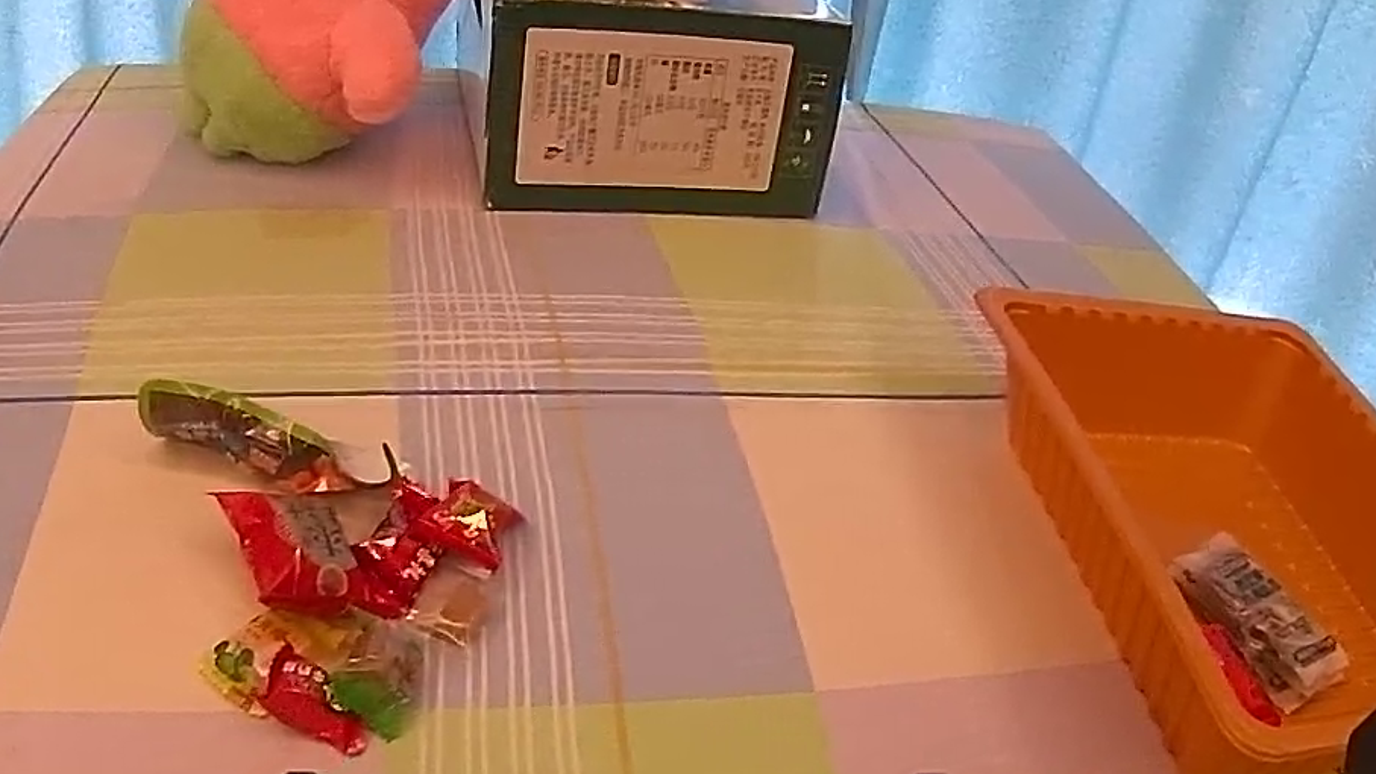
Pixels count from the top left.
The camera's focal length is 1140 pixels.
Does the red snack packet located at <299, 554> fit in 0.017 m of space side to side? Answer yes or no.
No.
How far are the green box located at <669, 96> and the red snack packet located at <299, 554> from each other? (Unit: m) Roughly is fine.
About 0.37 m, straight-line.
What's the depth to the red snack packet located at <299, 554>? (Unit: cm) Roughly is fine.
Depth: 37 cm.
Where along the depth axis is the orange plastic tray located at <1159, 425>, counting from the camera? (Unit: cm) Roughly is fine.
Close to 55 cm.
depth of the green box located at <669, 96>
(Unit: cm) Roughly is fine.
61 cm or so.
